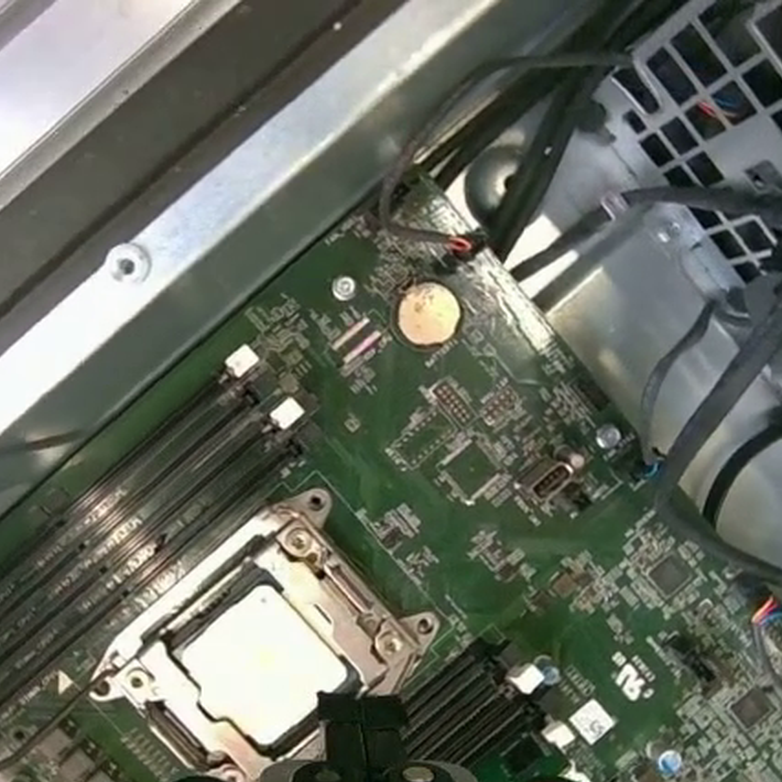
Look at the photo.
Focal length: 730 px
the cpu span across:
4 cm.
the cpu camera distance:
24 cm.
